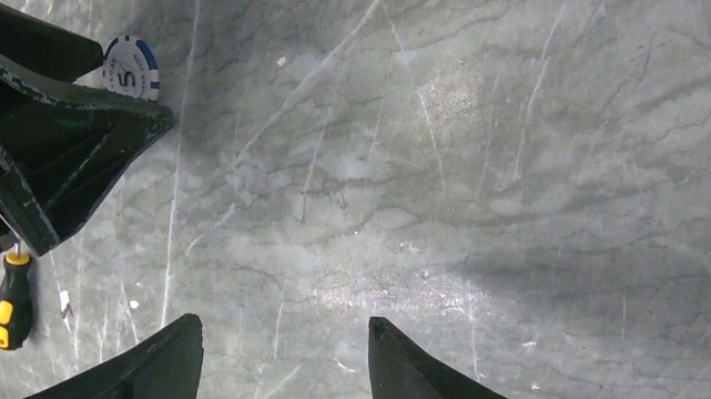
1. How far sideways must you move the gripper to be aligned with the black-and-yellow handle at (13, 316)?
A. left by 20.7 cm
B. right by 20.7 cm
A
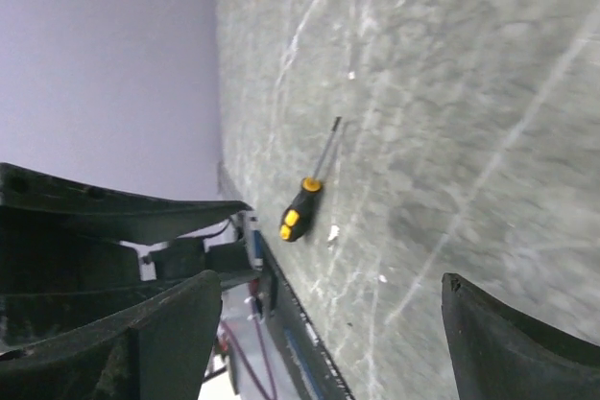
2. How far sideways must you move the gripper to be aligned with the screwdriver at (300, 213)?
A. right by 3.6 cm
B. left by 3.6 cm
B
